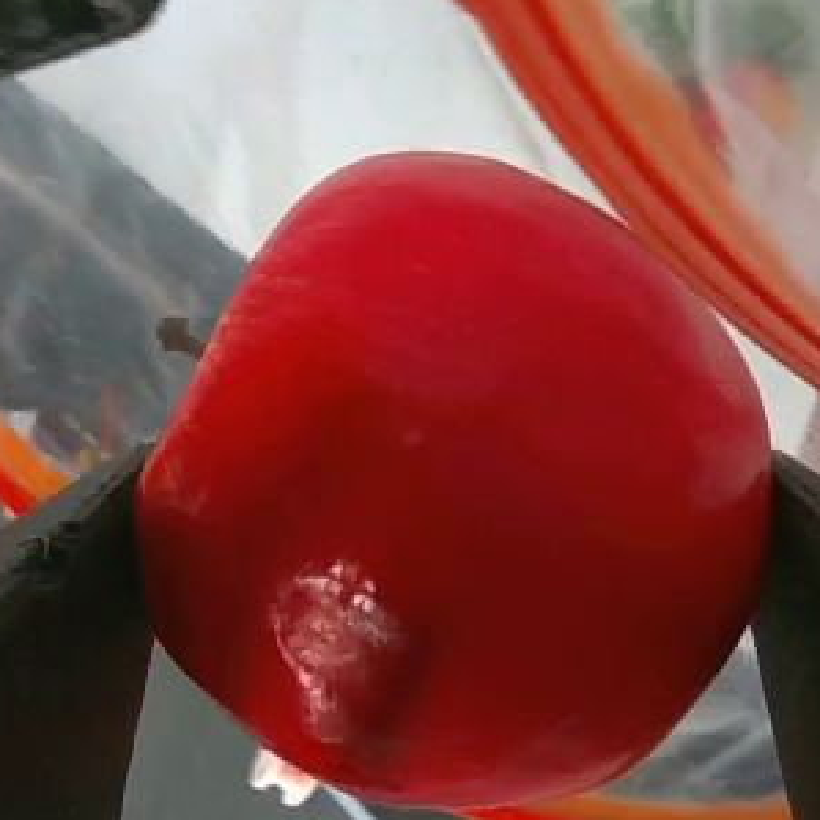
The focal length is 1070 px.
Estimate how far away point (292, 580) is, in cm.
10.9
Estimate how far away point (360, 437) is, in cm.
10.8
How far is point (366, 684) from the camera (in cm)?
10.9
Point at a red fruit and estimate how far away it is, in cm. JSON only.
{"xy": [453, 478], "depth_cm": 10.7}
